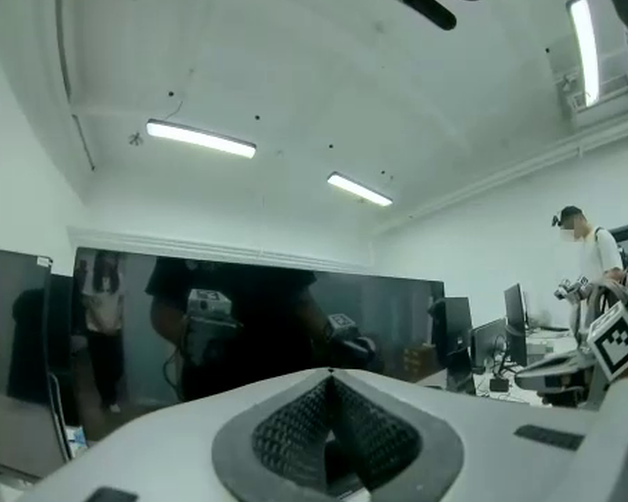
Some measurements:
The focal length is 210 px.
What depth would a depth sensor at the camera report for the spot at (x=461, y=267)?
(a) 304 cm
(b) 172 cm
a
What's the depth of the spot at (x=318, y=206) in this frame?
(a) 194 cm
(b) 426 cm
b
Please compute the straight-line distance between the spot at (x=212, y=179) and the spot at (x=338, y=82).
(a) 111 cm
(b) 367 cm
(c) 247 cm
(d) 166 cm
c
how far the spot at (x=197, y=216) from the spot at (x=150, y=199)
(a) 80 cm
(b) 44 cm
a
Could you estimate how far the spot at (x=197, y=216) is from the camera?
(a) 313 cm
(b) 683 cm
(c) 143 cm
a
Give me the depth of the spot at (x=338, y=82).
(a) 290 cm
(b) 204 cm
b
